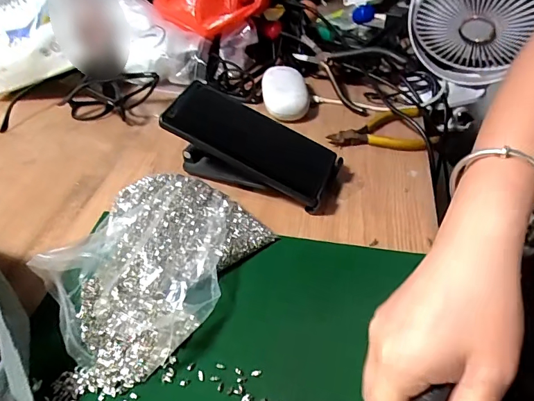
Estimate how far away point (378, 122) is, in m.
0.475
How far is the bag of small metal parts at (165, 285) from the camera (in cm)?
33.3
